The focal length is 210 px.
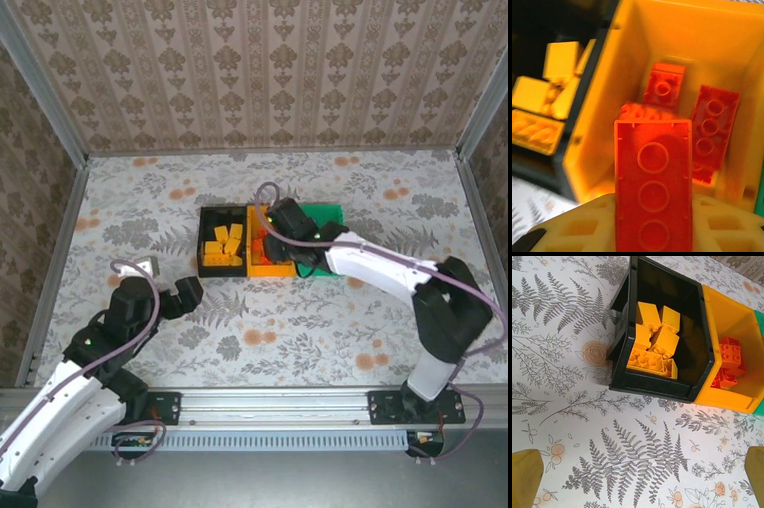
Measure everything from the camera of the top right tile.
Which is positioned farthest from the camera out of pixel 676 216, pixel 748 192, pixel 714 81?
pixel 714 81

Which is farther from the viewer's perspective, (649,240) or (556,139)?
(556,139)

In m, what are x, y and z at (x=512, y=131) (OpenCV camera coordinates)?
(-0.131, 0.006, 0.221)

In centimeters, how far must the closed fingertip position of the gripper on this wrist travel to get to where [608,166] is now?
10.3

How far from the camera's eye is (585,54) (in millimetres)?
207

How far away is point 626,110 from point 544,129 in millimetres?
95

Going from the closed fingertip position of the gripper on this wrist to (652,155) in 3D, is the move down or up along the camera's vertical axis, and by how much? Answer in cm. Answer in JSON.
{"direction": "up", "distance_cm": 2.4}

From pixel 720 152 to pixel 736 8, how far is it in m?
0.101

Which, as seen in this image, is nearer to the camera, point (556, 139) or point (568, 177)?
point (568, 177)

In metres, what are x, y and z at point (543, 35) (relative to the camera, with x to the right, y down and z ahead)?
(-0.107, -0.102, 0.237)

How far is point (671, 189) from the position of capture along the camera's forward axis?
78mm

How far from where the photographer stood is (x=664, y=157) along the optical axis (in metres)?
0.080

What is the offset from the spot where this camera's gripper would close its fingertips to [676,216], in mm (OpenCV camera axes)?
(7, -3, -19)

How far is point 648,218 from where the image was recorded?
7.8cm

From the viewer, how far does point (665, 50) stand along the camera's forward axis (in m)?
0.208

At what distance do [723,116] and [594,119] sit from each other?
9.8cm

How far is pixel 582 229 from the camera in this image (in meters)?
0.068

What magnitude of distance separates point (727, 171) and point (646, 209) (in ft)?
0.339

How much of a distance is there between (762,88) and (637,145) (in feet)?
0.306

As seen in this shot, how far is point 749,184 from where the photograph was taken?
0.373 feet

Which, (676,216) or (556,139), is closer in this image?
(676,216)

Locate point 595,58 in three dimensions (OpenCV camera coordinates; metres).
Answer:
(-0.031, -0.050, 0.152)

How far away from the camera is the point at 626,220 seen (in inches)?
2.71

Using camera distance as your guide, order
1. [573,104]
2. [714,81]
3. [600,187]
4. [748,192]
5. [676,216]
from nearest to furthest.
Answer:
[676,216] → [748,192] → [573,104] → [600,187] → [714,81]

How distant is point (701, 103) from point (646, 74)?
78 millimetres

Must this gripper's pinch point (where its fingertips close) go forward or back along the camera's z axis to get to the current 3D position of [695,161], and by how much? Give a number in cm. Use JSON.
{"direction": "forward", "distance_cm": 6.1}

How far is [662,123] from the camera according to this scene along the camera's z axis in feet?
0.266
